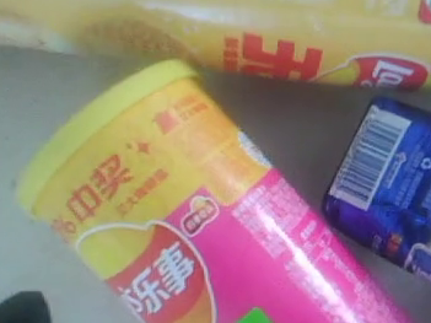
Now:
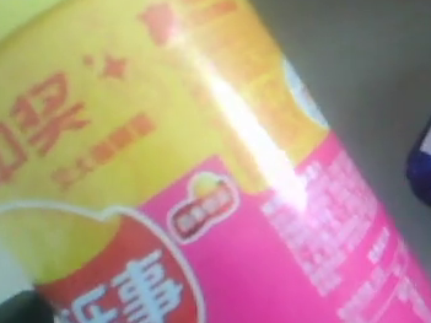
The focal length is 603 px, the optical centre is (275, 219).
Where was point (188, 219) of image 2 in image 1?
[192, 222]
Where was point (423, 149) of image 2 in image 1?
[330, 193]
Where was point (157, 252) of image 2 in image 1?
[177, 243]
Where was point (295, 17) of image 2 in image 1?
[258, 116]
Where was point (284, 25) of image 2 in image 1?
[250, 121]
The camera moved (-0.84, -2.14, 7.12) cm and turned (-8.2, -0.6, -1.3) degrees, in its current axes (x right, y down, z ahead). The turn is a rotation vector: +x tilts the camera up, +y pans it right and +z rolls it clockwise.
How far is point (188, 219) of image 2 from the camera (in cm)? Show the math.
Same point in image 1: (192, 222)
Lens distortion: small
Without the rotation = (192, 222) rotated by (8.2, 0.6, 1.3) degrees = (199, 133)
Shift in y = 133 - 219 = -86 px
Pixels from centre = 133 - 219 = -86 px
Depth = (focal length * move down - pixels from centre * move ahead) / shift = (603 * (-2.14) - (-86) * 7.12) / (-86) = (-1290.42 - (-612.32)) / (-86) = -678.1 / (-86) = 7.9 cm
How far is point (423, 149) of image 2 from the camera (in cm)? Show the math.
Same point in image 1: (330, 193)
Lens distortion: small
Without the rotation = (330, 193) rotated by (8.2, 0.6, 1.3) degrees = (339, 107)
Shift in x = 339 - 423 = -84 px
Pixels from centre = 339 - 275 = 64 px
Depth = (focal length * move right - pixels from centre * move ahead) / shift = (603 * (-0.84) - 64 * 7.12) / (-84) = (-506.52 - 455.68) / (-84) = -962.2 / (-84) = 11.5 cm
